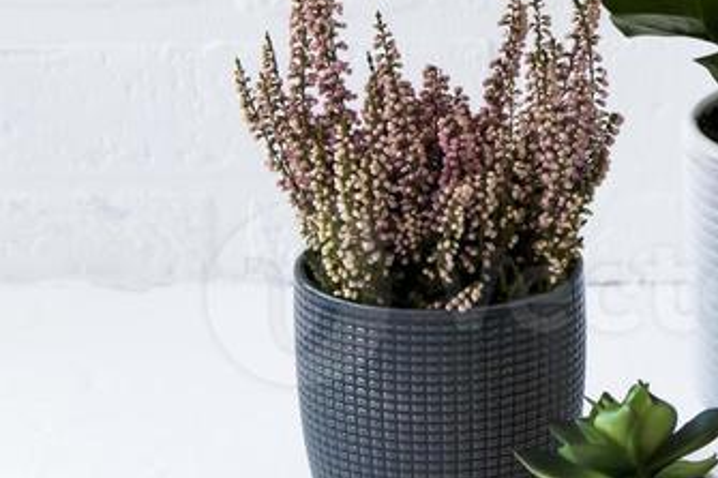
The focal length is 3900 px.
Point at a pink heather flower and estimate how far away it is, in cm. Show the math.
Location: (436, 153)
Edges: (247, 118), (599, 183)
Size in pixels = √((599 − 247)² + (183 − 118)²) = 358 px
Real size ≈ 14.3 cm
Distance from the camera = focal length × real size ÷ size in pixels = 3900 × 14.3 ÷ 358 = 155.8 cm
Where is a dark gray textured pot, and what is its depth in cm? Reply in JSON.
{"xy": [434, 421], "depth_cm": 152.4}
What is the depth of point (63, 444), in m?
1.69
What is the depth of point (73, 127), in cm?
190.9
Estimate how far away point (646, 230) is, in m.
1.91
